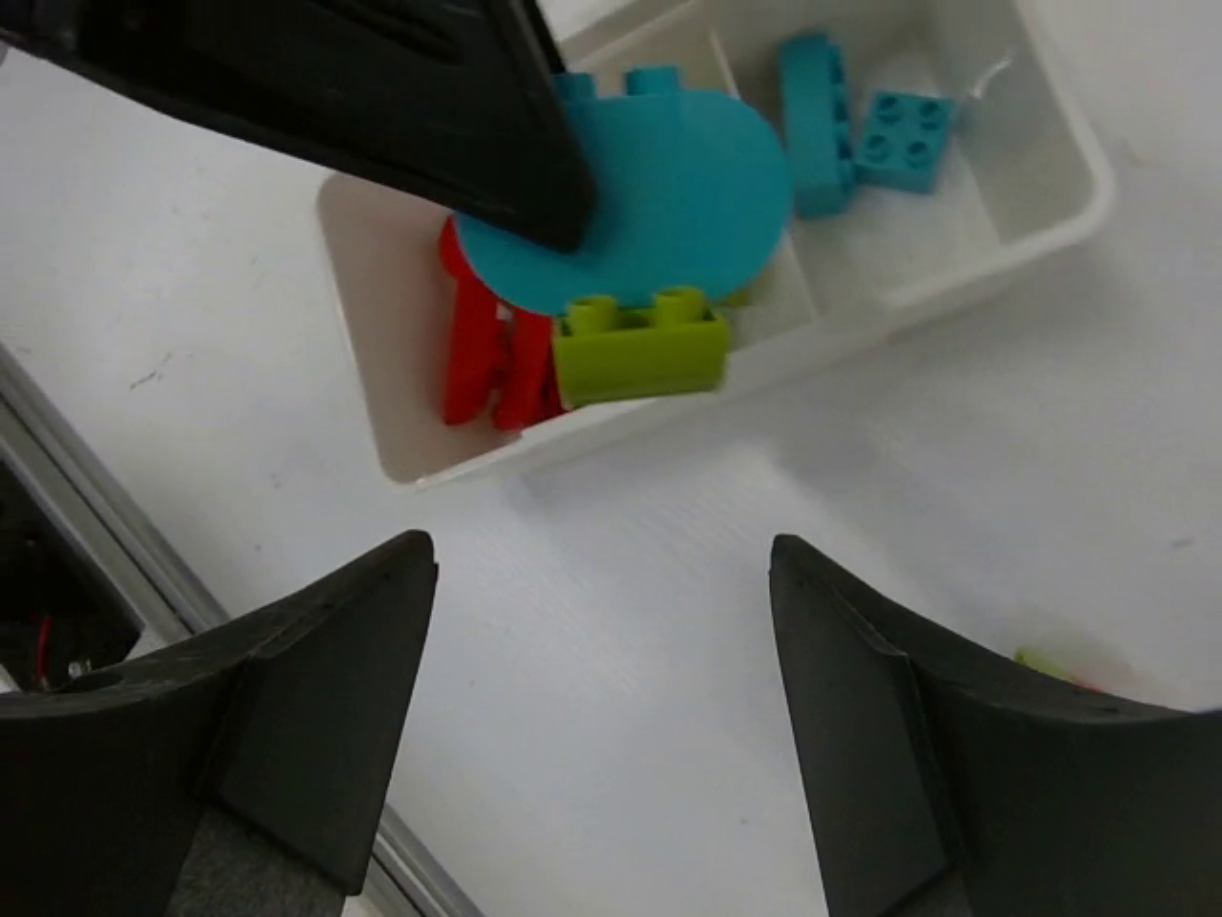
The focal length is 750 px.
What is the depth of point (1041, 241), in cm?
21.6
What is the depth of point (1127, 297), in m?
0.29
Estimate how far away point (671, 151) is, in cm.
13.6
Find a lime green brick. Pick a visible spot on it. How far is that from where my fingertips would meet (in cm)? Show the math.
Where the fingertips would meet: pixel (598, 549), depth ≈ 14.9 cm
Lime green brick: pixel (669, 348), depth ≈ 13.5 cm
Forward = object depth - fingertip depth = 13.5 - 14.9 = -1.4 cm
Right of the fingertips ≈ 1.3 cm
Down from the fingertips ≈ -3.8 cm
Total distance = √(forward² + right² + down²) = √((-1.4)² + 1.3² + (-3.8)²) = 4.3 cm
